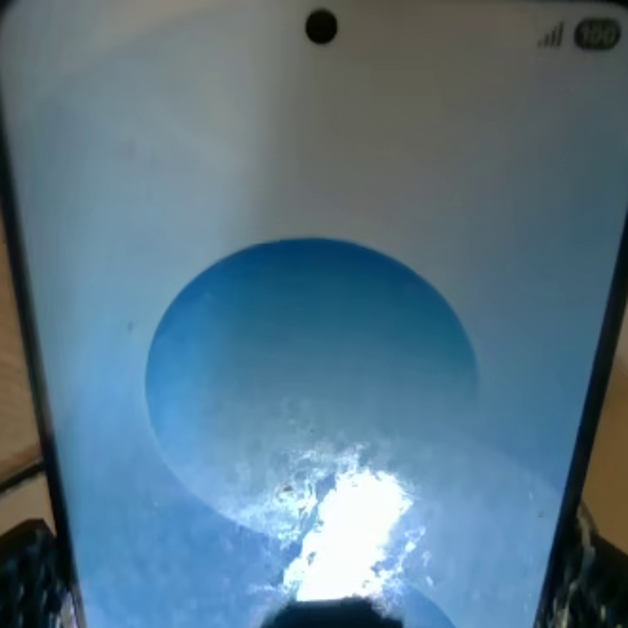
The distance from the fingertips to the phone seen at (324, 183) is 0.058 metres.
